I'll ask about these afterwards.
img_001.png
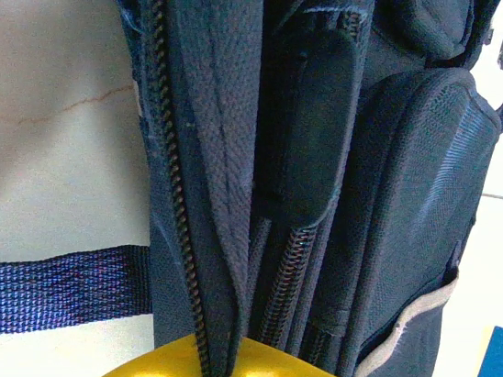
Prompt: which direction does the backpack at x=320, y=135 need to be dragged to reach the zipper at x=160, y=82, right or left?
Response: left

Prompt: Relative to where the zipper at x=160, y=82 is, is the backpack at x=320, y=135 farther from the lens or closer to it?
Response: farther

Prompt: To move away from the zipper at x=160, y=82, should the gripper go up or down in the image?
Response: down

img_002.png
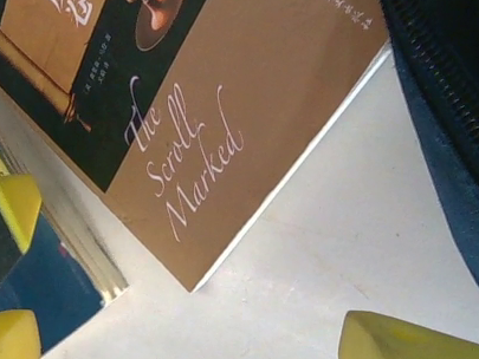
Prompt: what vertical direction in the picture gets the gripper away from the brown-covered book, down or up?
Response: down

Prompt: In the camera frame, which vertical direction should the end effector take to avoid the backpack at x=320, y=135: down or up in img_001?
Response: down

